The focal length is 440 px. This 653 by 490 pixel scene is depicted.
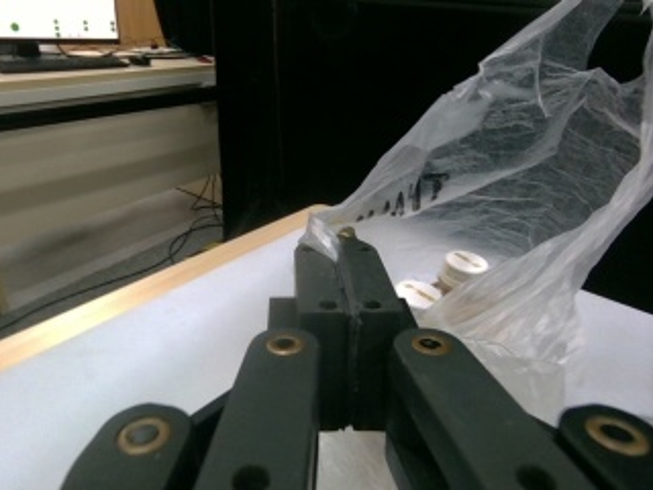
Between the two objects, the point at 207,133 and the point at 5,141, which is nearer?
the point at 5,141

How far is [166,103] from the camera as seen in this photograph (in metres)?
1.32

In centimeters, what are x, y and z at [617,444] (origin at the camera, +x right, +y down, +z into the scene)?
(3.5, 2.4, 5.7)

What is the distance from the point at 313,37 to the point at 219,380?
3.548ft

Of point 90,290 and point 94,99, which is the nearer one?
point 94,99

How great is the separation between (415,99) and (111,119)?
1.14 metres

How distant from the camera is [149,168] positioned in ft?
6.04

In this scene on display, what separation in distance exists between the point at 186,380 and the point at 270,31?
45.89 inches

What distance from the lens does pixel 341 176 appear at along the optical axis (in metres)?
1.35

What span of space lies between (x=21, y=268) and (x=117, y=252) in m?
0.38

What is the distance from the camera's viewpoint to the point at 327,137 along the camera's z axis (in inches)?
52.14

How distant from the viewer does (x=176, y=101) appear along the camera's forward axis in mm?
1346

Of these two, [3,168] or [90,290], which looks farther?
[90,290]

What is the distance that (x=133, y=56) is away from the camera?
161.1 cm

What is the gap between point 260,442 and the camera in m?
0.05

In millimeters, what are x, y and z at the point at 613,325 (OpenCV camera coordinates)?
(346, 98, 563)

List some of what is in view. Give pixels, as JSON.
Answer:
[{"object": "white caps", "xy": [464, 268]}, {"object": "film", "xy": [519, 192]}]

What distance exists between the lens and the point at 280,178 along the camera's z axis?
148.4cm
